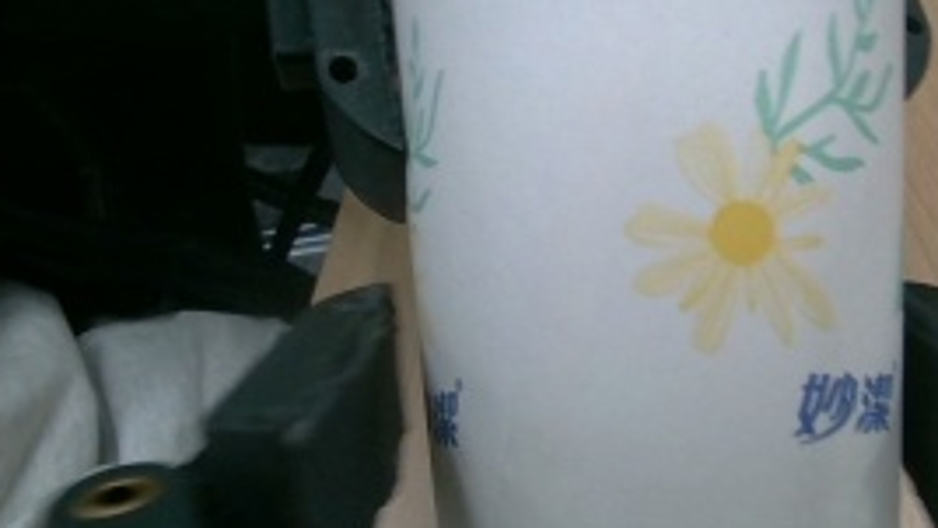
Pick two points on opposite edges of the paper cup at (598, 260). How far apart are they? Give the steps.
Physical size ≈ 5.2 cm
Endpoints: (414, 260), (897, 260)
Apparent size = 897 - 414 = 483 px
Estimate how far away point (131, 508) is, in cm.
6.3
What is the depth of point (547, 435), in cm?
7.6
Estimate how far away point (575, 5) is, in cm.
7.0
